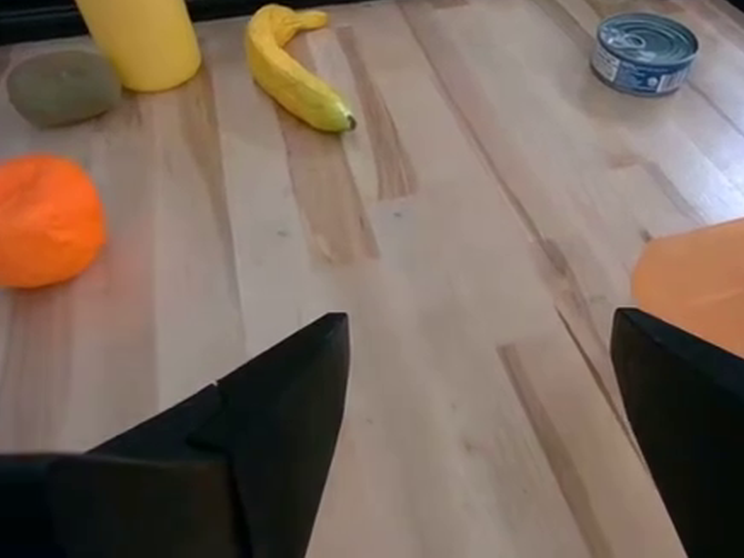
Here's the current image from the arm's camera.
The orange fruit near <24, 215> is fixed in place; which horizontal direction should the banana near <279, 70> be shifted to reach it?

left

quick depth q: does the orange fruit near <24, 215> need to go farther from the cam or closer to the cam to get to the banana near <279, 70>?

farther

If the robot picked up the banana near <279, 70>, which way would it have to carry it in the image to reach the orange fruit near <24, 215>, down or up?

down

